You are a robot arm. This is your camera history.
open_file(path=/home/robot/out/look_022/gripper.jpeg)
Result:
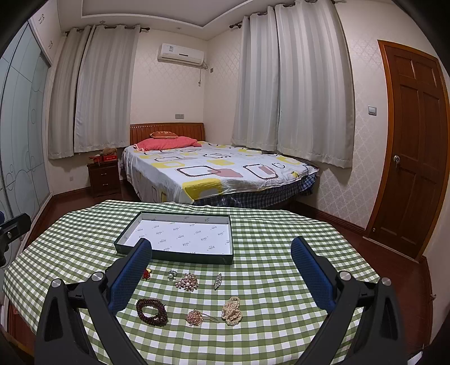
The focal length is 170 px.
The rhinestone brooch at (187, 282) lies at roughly 330 millimetres from the camera.
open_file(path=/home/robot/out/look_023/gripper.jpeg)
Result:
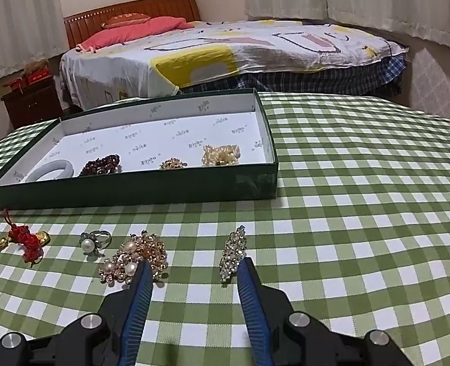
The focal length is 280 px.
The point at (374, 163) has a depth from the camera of 262 millimetres.
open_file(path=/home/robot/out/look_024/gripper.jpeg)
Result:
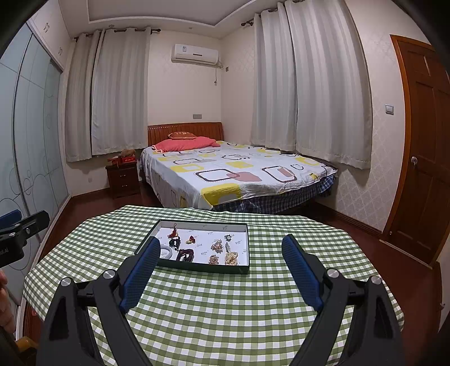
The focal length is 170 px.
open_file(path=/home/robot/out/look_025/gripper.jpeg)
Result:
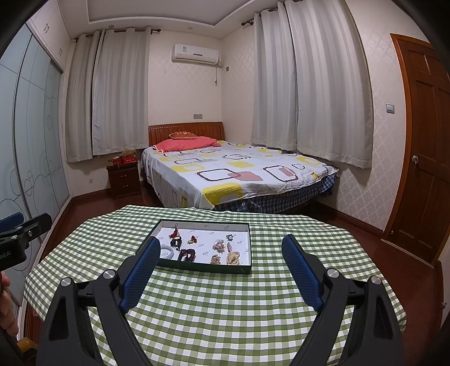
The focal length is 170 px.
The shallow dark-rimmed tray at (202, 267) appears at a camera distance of 410 millimetres.
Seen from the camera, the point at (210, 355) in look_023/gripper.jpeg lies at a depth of 123 millimetres.
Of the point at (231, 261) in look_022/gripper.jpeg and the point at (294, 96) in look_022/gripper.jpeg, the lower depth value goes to the point at (231, 261) in look_022/gripper.jpeg.
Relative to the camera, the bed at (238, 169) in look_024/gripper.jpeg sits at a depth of 1198 millimetres.
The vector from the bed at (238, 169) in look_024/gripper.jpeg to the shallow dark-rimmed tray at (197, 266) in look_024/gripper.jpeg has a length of 885 millimetres.
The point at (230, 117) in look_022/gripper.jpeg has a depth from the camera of 2466 millimetres.
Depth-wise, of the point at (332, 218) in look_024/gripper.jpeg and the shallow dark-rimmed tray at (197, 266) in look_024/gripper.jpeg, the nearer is the shallow dark-rimmed tray at (197, 266) in look_024/gripper.jpeg.
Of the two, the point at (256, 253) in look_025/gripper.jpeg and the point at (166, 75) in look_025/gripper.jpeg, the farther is the point at (166, 75) in look_025/gripper.jpeg.
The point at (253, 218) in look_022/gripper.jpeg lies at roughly 660 millimetres from the camera.
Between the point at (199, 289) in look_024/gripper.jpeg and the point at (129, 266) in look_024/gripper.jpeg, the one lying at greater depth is the point at (199, 289) in look_024/gripper.jpeg.
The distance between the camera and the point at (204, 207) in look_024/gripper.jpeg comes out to 802 millimetres.
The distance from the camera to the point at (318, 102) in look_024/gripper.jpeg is 1335 millimetres.
